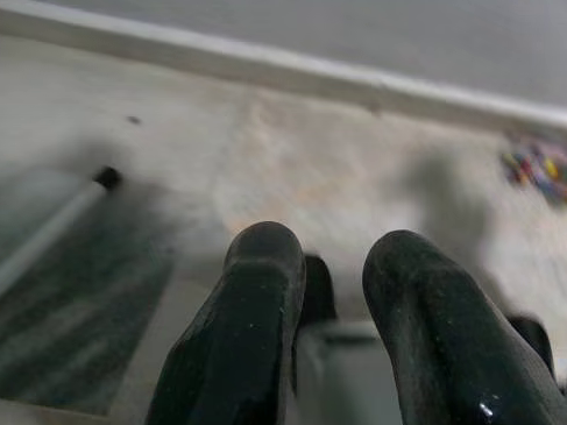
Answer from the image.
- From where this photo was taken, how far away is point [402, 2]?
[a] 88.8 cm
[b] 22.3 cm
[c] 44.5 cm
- c
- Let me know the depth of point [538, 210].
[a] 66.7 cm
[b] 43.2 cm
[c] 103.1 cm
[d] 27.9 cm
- a
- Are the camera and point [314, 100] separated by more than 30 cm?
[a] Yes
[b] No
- a
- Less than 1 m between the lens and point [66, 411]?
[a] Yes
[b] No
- a
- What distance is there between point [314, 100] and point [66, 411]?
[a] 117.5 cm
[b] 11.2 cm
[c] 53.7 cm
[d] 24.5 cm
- c
